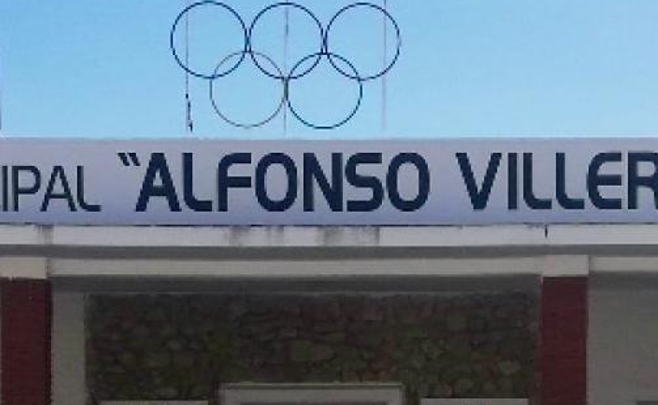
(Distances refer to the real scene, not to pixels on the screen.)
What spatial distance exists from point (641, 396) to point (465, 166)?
456 cm

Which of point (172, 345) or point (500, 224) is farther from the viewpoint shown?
point (172, 345)

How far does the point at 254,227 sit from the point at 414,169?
1689mm

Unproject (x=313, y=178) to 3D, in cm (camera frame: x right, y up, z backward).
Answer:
(-15, 23, -1834)

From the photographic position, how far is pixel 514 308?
21.6m

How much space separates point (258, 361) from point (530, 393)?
311cm

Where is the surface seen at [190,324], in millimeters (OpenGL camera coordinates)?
(-1573, -1386, -21562)

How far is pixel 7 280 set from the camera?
60.7ft

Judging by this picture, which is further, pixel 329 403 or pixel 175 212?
pixel 329 403

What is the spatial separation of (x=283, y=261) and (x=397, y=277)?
3.94ft

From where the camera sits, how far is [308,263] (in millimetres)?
18888

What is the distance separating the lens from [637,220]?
18284 mm

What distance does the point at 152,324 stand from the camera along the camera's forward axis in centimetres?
2156

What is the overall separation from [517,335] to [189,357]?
12.2 feet

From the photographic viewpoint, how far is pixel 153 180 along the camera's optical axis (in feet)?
60.0

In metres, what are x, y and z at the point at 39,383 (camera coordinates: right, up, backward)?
(-2.81, -1.76, -18.42)

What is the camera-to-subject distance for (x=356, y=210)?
18284 millimetres

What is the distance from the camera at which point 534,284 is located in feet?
67.1

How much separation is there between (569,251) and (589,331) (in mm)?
3075

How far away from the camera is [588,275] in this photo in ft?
61.0
